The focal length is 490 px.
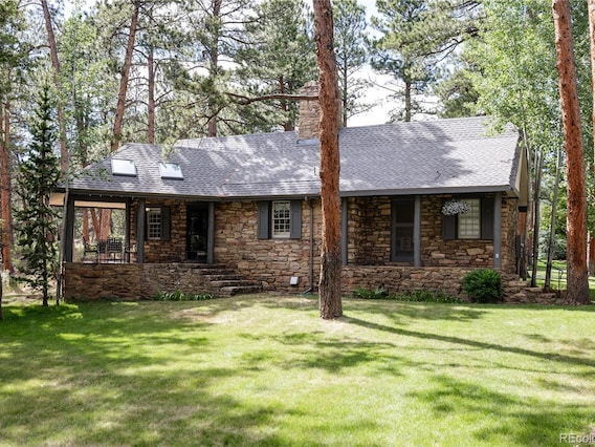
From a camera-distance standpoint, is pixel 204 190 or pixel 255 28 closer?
pixel 204 190

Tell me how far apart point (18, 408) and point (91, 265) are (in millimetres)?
8082

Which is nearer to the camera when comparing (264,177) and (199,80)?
(199,80)

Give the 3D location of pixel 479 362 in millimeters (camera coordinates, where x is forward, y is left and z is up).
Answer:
(5973, -2195, -1677)

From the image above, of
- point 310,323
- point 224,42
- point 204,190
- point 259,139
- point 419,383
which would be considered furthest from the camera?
point 224,42

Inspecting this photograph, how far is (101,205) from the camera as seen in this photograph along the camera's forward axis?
16.5 m

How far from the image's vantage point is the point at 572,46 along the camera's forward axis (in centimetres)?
929

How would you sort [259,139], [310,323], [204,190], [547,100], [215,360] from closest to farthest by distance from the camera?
[215,360] < [310,323] < [547,100] < [204,190] < [259,139]

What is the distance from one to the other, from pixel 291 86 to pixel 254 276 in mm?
10849

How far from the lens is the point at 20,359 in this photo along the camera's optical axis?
6.63 m

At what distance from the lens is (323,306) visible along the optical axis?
8.90 m

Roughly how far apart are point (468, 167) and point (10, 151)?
453 inches

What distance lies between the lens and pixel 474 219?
12721mm

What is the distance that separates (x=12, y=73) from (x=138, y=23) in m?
5.13

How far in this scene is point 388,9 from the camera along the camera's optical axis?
22733 mm

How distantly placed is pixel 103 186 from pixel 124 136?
2.01 metres

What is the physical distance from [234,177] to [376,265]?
202 inches

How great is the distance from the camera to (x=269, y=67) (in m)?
19.8

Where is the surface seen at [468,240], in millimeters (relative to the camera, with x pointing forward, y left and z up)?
(12688, -4395, -443)

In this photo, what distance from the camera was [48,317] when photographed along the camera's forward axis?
992cm

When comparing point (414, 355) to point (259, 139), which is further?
point (259, 139)

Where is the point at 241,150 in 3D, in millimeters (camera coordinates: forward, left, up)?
(16793, 1915, 2486)

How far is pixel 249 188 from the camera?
14.1 metres
